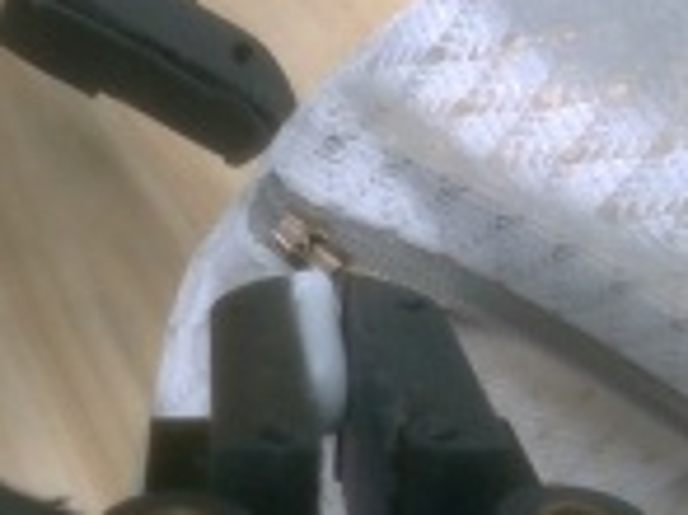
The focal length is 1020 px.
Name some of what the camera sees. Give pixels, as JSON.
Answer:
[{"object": "metal slider", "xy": [301, 241]}]

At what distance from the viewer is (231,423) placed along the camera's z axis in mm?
77

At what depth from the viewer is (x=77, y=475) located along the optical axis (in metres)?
0.166

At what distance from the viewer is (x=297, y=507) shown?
75 mm

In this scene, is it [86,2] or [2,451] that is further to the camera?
[2,451]

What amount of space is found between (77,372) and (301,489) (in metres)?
0.106

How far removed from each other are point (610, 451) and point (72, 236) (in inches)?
4.05

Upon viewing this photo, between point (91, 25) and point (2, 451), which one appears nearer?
point (91, 25)

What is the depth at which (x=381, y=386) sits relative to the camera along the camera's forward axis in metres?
0.083

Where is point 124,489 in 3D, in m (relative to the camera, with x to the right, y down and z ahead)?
(-0.036, 0.038, 0.163)

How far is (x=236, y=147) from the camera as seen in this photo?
0.134 m

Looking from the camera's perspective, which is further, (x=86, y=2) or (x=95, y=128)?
(x=95, y=128)

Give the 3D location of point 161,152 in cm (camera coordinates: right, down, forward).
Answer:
(-3.3, -1.9, 18.0)

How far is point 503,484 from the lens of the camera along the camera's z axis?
7.4 cm

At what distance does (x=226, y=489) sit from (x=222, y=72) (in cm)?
7.2

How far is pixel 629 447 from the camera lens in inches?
4.73

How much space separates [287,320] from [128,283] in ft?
0.283

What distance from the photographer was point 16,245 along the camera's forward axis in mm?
182
